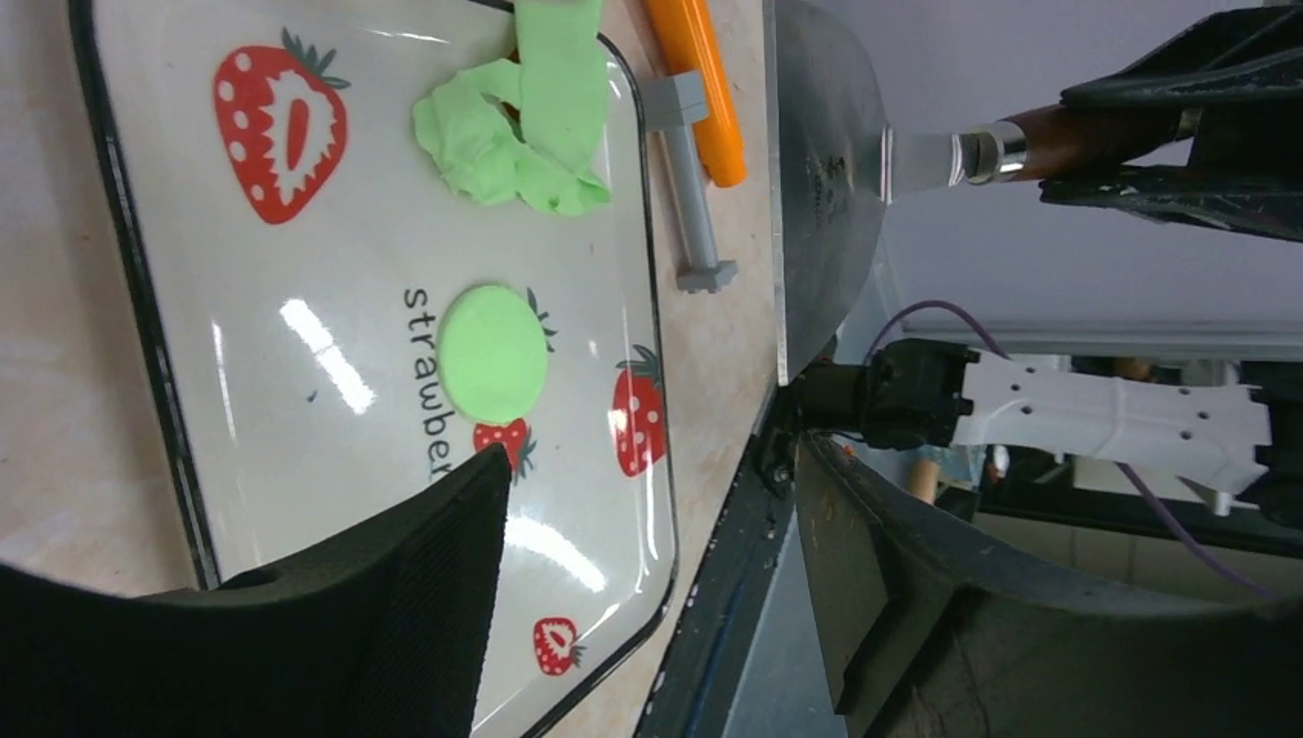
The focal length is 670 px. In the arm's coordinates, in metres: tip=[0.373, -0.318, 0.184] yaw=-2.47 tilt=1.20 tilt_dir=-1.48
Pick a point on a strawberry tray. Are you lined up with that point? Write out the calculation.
Strawberry tray: pixel (305, 245)
Spot straight below the gripper: (300, 426)
Gap right in the picture ≈ -0.001 m
Gap up in the picture ≈ 0.067 m
Picture right, in the arm's axes = (cos(yaw), sin(yaw)) = (cos(-2.47), sin(-2.47)) = (-0.783, -0.622)
Picture up, in the arm's axes = (-sin(yaw), cos(yaw)) = (0.622, -0.783)
Move = gap right · picture right + gap up · picture up = -0.001 · (-0.783, -0.622) + 0.067 · (0.622, -0.783) = (0.042, -0.052) m
Goal = tip + move = (0.373, -0.318) + (0.042, -0.052) = (0.415, -0.370) m
Length of the move = √(0.042² + (-0.052)²) = 0.067 m
Lined up (within 0.02 m)? 0.067 ≥ 0.02, so no
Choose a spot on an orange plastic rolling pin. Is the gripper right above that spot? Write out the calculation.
Orange plastic rolling pin: pixel (716, 139)
Spot straight below the gripper: (300, 426)
Gap right in the picture ≈ 0.262 m
Gap up in the picture ≈ 0.182 m
Picture right, in the arm's axes = (cos(yaw), sin(yaw)) = (cos(-2.47), sin(-2.47)) = (-0.783, -0.622)
Picture up, in the arm's axes = (-sin(yaw), cos(yaw)) = (0.622, -0.783)
Move = gap right · picture right + gap up · picture up = 0.262 · (-0.783, -0.622) + 0.182 · (0.622, -0.783) = (-0.092, -0.305) m
Goal = tip + move = (0.373, -0.318) + (-0.092, -0.305) = (0.281, -0.623) m
Length of the move = √((-0.092)² + (-0.305)²) = 0.319 m
Lined up (within 0.02 m)? 0.319 ≥ 0.02, so no
